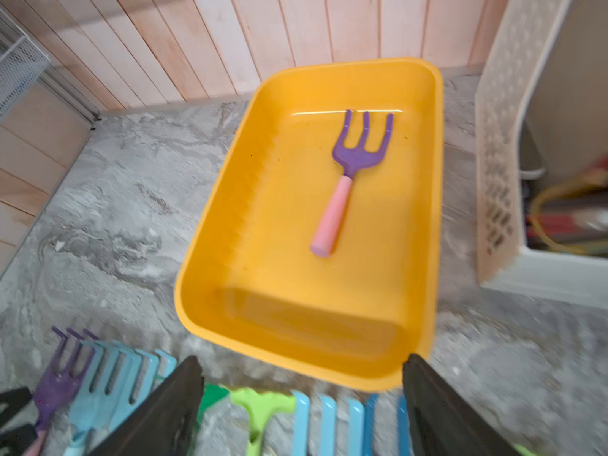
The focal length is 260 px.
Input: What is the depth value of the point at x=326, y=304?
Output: Looks like 29.1 cm.
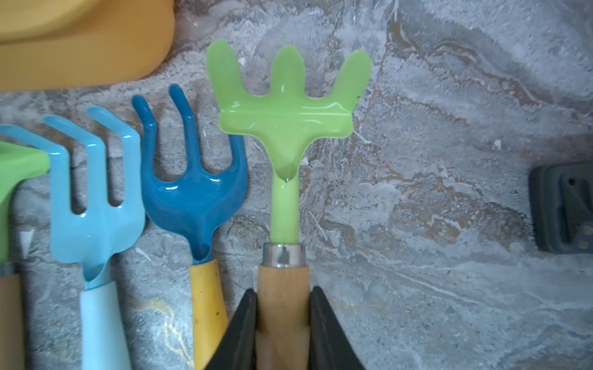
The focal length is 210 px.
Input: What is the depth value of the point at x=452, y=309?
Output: Looks like 14.6 cm.
